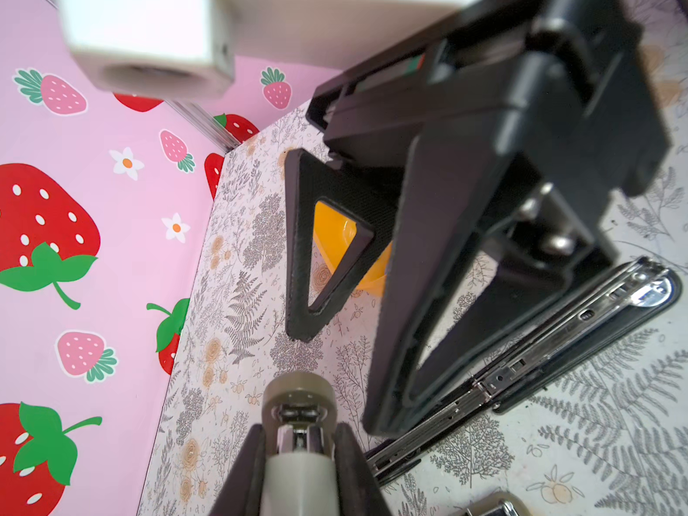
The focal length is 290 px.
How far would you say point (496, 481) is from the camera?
0.242 metres

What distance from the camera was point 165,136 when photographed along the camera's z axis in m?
0.627

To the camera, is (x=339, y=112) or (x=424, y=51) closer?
(x=424, y=51)

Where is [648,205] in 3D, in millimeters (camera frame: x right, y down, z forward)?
(235, -38, 271)

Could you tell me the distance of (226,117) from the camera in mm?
724

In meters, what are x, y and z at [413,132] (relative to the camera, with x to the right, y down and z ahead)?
(0.016, -0.029, 0.076)

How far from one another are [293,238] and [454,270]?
0.256 ft

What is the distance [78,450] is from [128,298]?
238 millimetres

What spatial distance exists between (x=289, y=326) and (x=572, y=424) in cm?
23.3

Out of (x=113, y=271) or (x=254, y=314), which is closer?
(x=254, y=314)

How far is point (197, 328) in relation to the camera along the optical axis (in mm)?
519

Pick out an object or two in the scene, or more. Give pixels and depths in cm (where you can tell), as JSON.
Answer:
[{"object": "glossy orange dish", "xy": [333, 228]}, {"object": "stapler", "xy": [553, 350], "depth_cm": 23.9}]

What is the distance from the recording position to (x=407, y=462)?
25.3cm

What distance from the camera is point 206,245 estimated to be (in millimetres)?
613

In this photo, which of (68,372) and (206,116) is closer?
(68,372)

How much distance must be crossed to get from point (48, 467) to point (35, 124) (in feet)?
1.667

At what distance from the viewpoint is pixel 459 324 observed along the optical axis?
98mm

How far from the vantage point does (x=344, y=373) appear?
1.106 feet
